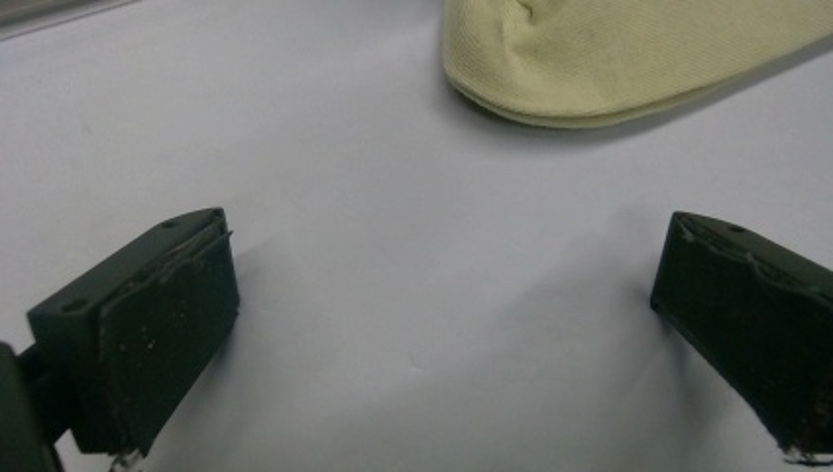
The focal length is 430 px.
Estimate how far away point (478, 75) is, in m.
0.11
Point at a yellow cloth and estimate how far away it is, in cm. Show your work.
Position in the image: (564, 63)
Edge pixels: (444, 63), (763, 63)
Size in the image = 763 - 444 = 319 px
True size ≈ 8.8 cm
Distance = focal length · true size / size in the image = 430 · 8.8 / 319 = 11.9 cm
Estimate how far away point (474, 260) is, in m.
0.10
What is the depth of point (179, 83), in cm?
11.6
